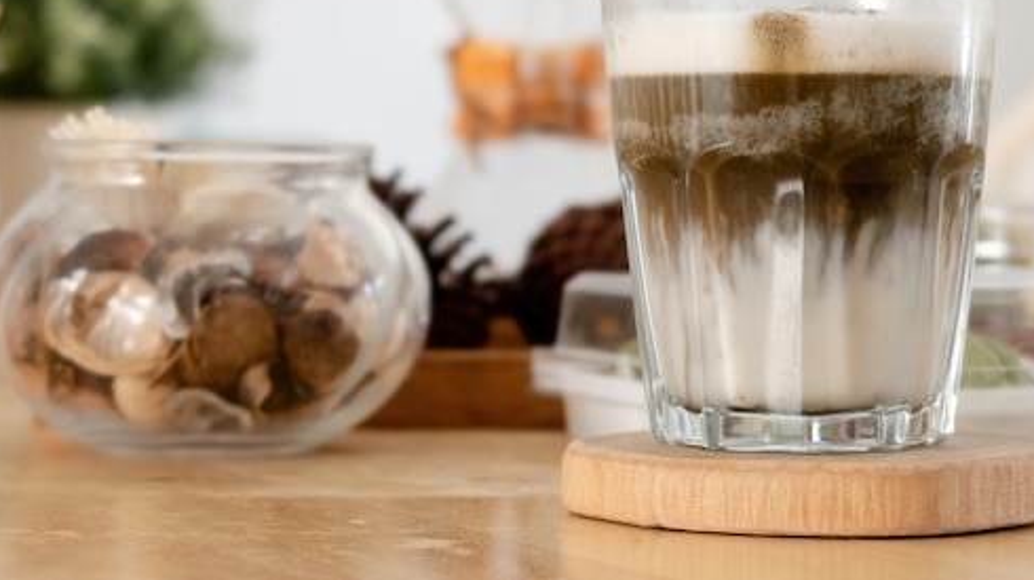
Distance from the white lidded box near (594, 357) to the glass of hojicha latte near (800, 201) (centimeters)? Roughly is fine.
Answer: 15
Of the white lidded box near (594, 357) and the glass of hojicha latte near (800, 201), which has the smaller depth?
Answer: glass of hojicha latte
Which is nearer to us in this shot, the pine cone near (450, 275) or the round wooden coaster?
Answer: round wooden coaster
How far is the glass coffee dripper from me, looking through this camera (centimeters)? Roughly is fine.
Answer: 110
